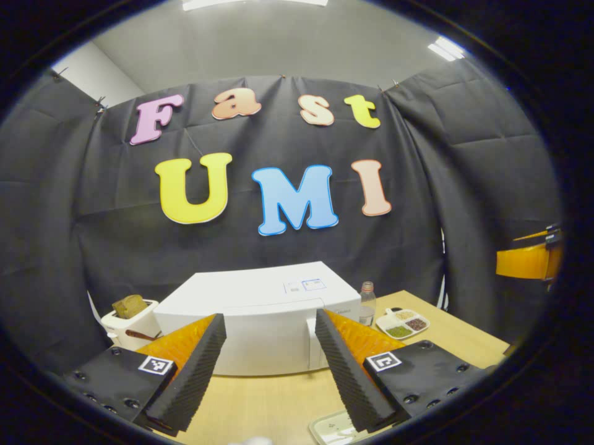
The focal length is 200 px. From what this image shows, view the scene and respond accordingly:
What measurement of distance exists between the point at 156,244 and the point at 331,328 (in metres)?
0.802

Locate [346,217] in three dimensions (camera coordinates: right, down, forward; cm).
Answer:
(22.5, -2.4, 88.3)

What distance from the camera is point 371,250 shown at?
887 mm

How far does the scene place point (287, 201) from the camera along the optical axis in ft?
2.715

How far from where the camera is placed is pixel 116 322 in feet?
0.995

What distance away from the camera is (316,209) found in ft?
2.803

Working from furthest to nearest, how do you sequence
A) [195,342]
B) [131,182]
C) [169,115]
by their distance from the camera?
[169,115] → [131,182] → [195,342]

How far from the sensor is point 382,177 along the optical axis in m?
0.951

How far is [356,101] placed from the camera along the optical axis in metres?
1.005

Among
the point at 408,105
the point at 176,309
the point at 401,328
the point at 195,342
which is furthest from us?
the point at 408,105

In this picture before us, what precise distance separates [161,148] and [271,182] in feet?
1.860

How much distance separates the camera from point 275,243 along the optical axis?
811 millimetres

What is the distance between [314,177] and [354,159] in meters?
0.263

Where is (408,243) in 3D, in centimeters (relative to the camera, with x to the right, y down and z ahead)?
(59.4, 11.8, 92.1)

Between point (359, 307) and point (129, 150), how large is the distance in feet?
3.754

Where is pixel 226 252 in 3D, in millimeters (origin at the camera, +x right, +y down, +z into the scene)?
(-281, 139, 752)

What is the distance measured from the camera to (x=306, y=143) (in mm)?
890

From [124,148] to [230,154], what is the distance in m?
0.576

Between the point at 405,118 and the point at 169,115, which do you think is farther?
the point at 405,118

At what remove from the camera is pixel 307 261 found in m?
0.840

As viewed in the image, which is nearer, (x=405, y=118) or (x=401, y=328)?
(x=401, y=328)

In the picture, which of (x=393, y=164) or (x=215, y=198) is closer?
(x=215, y=198)

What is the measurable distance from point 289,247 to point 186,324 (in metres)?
0.567
